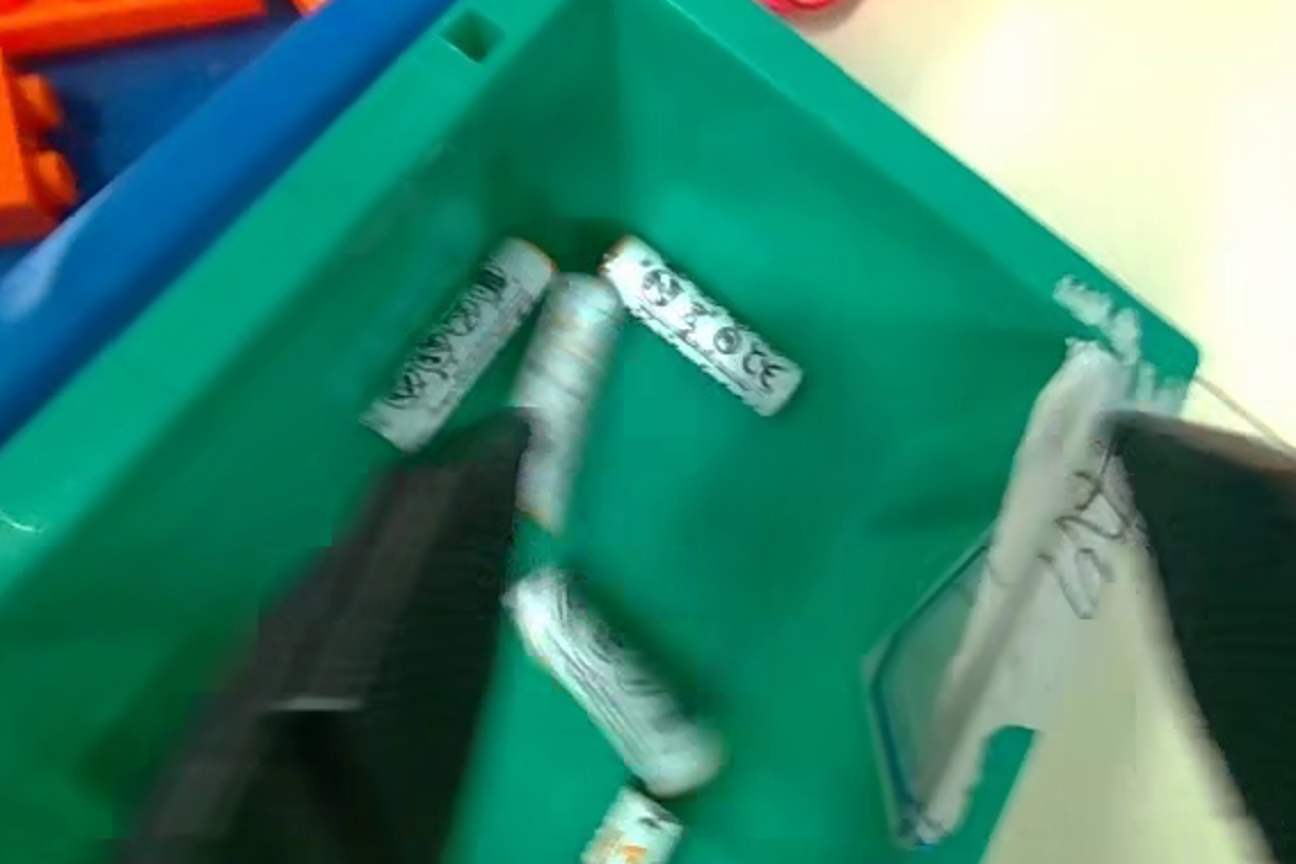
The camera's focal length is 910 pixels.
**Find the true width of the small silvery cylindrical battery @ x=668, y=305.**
1.3 cm.

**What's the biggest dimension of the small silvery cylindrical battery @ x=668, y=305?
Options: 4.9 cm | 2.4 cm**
4.9 cm

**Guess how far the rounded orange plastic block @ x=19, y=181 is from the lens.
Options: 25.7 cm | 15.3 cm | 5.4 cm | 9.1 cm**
15.3 cm

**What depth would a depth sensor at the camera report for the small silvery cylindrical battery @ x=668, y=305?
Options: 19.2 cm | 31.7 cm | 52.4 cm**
19.2 cm

